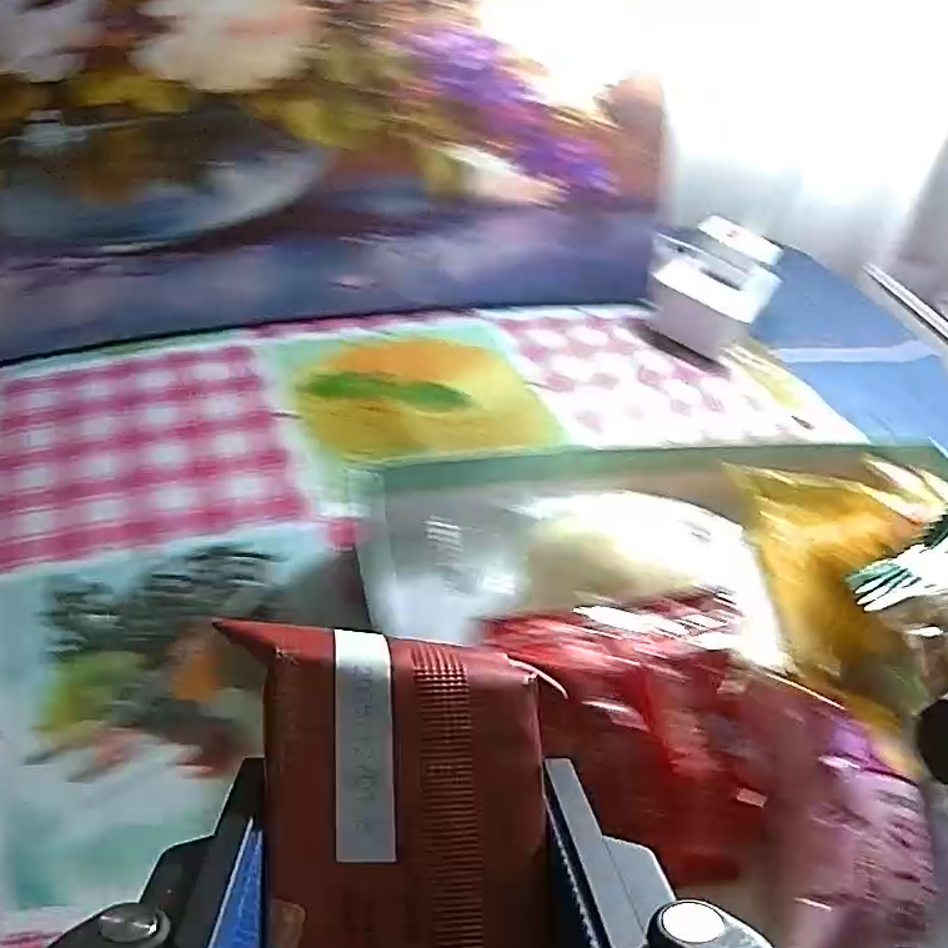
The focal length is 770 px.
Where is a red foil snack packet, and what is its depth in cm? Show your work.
Pixel: (405, 827)
Opposite edges: (265, 853), (545, 834)
Span in pixels = √((545 − 265)² + (853 − 834)²) = 281 px
Physical span ≈ 3.9 cm
Distance = focal length × physical span / span in pixels = 770 × 3.9 / 281 = 10.7 cm
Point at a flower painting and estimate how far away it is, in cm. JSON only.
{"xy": [149, 26], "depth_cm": 26.1}
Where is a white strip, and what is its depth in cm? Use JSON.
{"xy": [364, 720], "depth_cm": 11.1}
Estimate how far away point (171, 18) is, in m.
0.262
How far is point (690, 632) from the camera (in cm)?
19.3
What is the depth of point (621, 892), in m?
0.087
